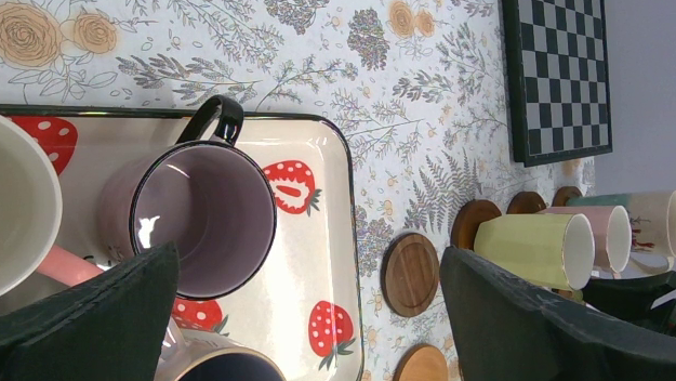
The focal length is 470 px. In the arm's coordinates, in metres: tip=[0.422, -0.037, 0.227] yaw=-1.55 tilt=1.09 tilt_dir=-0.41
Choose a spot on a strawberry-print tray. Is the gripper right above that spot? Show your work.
Strawberry-print tray: pixel (290, 314)
Where the gripper would land: (117, 243)
Gap right in the picture ≈ 0.146 m
Gap up in the picture ≈ -0.062 m
Picture right, in the arm's axes = (cos(yaw), sin(yaw)) = (cos(-1.55), sin(-1.55)) = (0.021, -1.000)
Picture up, in the arm's axes = (-sin(yaw), cos(yaw)) = (1.000, 0.021)
Move = gap right × picture right + gap up × picture up = 0.146 × (0.021, -1.000) + (-0.062) × (1.000, 0.021) = (-0.059, -0.147) m
Goal = tip + move = (0.422, -0.037) + (-0.059, -0.147) = (0.363, -0.184) m
Length of the move = √((-0.059)² + (-0.147)²) = 0.158 m
Lined up (within 0.02 m)? 0.158 ≥ 0.02, so no
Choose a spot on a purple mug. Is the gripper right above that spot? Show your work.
Purple mug: pixel (188, 196)
Where the gripper would land: (117, 243)
Gap right in the picture ≈ 0.047 m
Gap up in the picture ≈ 0.034 m
Picture right, in the arm's axes = (cos(yaw), sin(yaw)) = (cos(-1.55), sin(-1.55)) = (0.021, -1.000)
Picture up, in the arm's axes = (-sin(yaw), cos(yaw)) = (1.000, 0.021)
Move = gap right × picture right + gap up × picture up = 0.047 × (0.021, -1.000) + 0.034 × (1.000, 0.021) = (0.035, -0.046) m
Goal = tip + move = (0.422, -0.037) + (0.035, -0.046) = (0.457, -0.083) m
Length of the move = √(0.035² + (-0.046)²) = 0.058 m
Lined up (within 0.02 m)? 0.058 ≥ 0.02, so no
